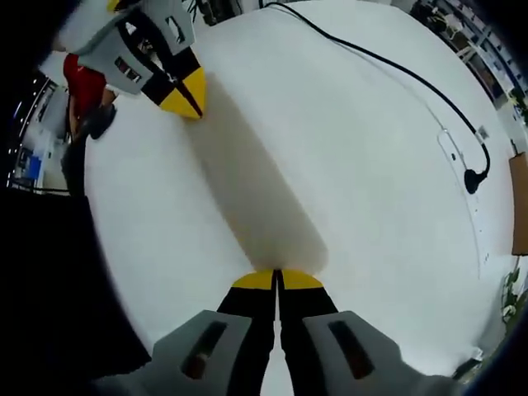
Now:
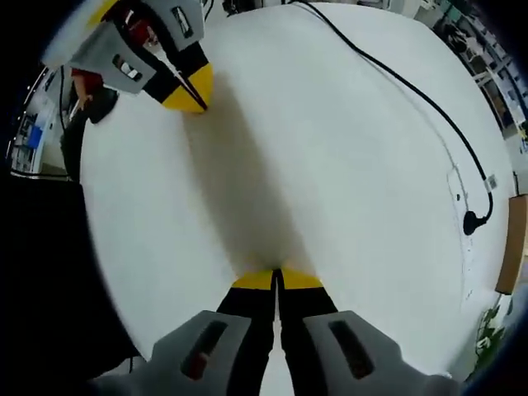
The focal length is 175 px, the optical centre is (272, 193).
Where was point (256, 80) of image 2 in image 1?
[247, 78]
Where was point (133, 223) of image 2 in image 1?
[140, 227]
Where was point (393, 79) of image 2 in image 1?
[374, 62]
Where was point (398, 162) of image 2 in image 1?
[392, 134]
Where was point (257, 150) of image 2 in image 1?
[256, 139]
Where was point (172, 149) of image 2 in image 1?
[174, 150]
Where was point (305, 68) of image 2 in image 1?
[290, 62]
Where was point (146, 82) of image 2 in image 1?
moved
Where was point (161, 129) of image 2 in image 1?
[161, 134]
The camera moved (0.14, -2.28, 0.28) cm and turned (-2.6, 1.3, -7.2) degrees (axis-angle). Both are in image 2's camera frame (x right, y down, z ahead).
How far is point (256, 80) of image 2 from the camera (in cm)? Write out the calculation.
Same point in image 1: (247, 78)
Lens distortion: too large to triangulate
Depth ≈ 17.4 cm
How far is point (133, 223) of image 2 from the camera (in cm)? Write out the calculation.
Same point in image 1: (140, 227)
Lens distortion: too large to triangulate
Depth ≈ 16.1 cm
